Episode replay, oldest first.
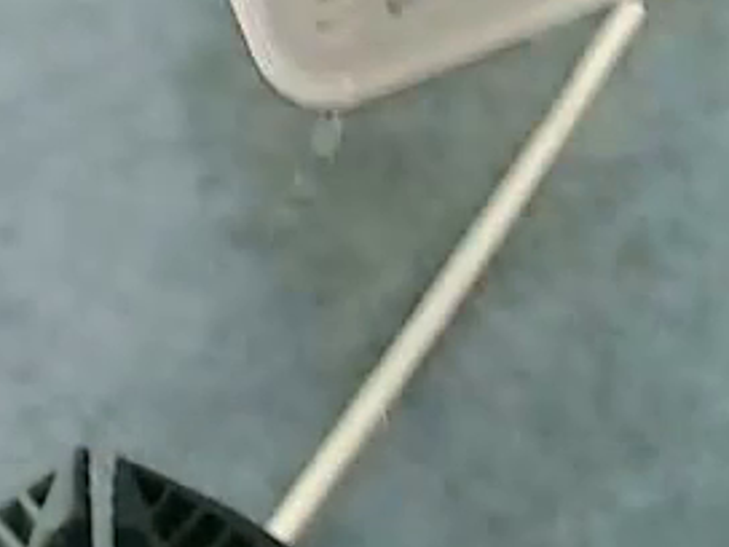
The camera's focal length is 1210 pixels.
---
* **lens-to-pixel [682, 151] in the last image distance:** 28.6cm
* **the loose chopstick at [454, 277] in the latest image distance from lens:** 27.5cm
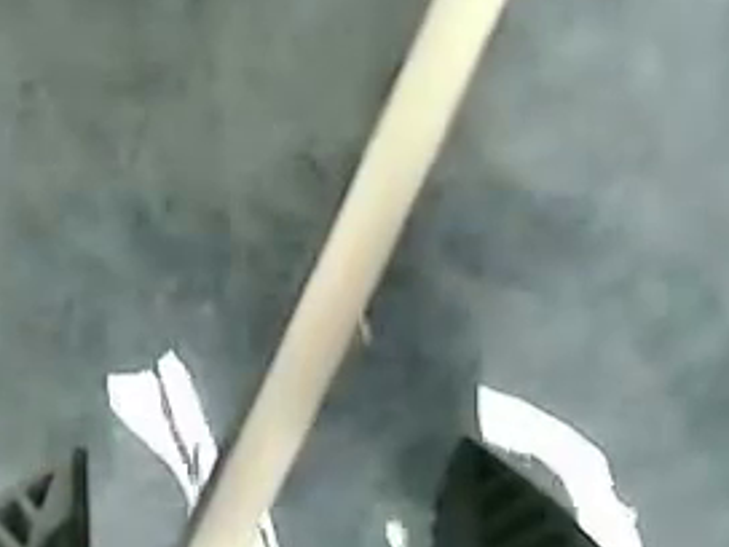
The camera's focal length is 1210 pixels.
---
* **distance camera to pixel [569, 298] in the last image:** 12.4cm
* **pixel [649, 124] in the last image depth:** 11.9cm
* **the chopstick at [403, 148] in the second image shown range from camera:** 11.6cm
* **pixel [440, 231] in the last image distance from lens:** 12.0cm
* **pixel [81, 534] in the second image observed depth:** 12.0cm
